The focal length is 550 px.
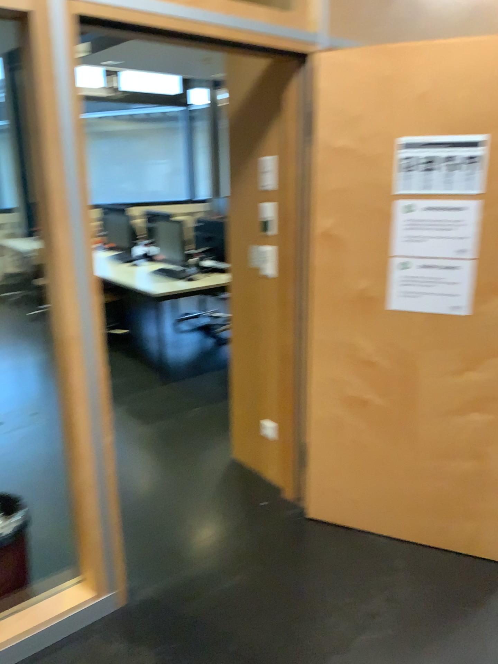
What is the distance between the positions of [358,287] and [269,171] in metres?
0.66

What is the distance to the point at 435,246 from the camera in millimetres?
2078

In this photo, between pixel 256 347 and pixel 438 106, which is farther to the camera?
pixel 256 347

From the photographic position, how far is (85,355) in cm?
183

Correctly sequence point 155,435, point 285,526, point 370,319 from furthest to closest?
point 155,435 → point 285,526 → point 370,319

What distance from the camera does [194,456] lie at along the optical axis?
3.18 metres

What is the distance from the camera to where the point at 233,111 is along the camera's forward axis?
2.58 metres

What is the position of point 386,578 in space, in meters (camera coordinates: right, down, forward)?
(0.56, 1.02, 2.22)

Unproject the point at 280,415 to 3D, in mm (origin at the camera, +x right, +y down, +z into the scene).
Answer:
(155, 436, 2666)

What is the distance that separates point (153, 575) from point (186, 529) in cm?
32

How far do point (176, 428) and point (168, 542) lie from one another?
1145 millimetres

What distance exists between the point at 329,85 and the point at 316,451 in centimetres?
153

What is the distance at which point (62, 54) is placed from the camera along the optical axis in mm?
1585

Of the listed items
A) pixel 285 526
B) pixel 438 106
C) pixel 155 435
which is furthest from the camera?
pixel 155 435

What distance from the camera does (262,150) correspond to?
2.46 m

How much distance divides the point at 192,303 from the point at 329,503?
2436 mm

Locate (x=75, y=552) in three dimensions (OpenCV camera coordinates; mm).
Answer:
(-622, 820, 1988)

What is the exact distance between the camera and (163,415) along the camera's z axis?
12.2 feet

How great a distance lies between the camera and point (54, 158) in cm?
162

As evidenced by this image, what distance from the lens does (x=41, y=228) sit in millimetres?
1679

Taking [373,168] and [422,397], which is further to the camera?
[422,397]

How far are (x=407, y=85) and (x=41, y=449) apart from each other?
2656mm

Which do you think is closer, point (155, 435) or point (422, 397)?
point (422, 397)
